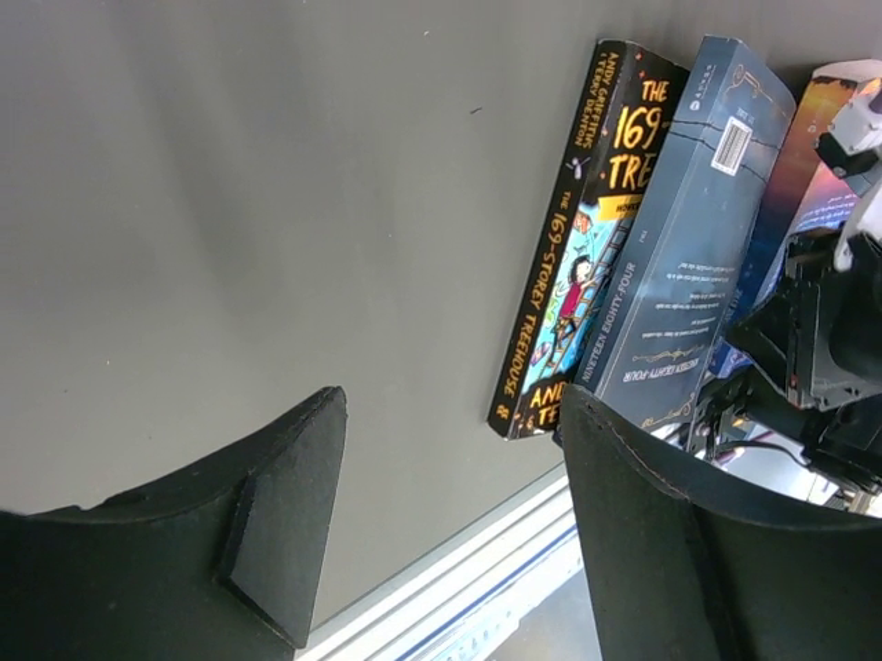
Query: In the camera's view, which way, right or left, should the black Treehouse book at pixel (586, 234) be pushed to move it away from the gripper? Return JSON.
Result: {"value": "right"}
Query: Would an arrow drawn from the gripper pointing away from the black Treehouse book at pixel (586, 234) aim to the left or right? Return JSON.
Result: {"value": "left"}
